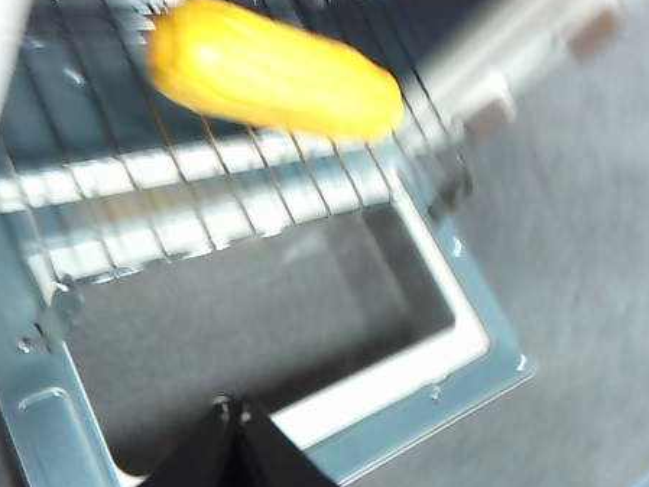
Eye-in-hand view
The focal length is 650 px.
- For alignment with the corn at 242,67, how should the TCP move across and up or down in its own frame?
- 0.1 in to the right; 2.4 in up
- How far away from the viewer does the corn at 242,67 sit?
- 10.3 in
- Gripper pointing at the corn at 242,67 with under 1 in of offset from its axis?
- No
